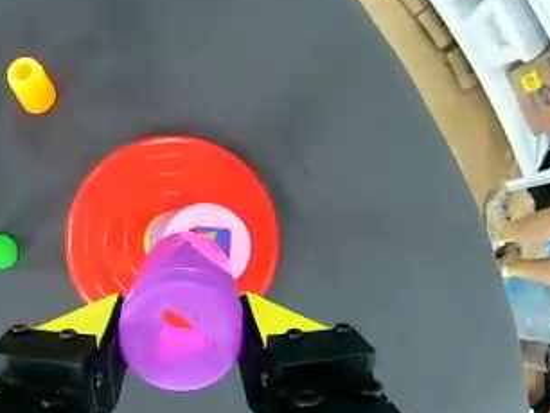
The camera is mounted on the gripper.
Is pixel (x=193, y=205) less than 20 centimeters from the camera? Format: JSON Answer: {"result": false}
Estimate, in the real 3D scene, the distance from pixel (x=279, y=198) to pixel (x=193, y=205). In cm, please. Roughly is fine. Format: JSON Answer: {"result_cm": 8}
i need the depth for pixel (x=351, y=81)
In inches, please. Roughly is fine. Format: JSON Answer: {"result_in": 15}
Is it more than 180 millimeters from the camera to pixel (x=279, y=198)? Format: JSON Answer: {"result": true}
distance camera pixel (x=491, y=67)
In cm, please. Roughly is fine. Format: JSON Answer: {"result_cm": 128}
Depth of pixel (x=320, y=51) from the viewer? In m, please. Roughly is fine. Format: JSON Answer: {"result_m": 0.36}
